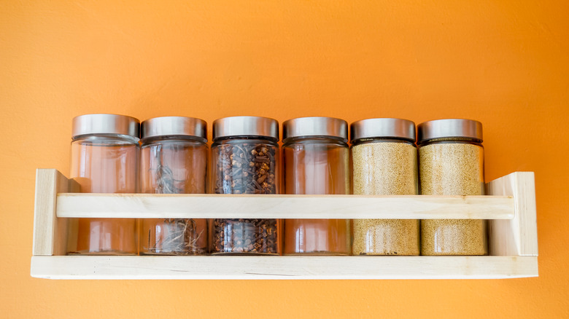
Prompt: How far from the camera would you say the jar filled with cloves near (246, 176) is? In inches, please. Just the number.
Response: 29.5

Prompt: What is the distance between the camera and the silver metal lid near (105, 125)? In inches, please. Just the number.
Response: 29.6

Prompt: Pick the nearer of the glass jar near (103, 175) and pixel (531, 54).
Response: glass jar near (103, 175)

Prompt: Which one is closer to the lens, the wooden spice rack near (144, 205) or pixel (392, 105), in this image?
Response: wooden spice rack near (144, 205)

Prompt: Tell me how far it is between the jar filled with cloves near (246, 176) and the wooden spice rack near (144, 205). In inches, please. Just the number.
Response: 3.4

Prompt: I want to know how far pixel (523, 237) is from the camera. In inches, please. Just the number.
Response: 28.7

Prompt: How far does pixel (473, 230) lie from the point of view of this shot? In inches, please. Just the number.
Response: 29.8

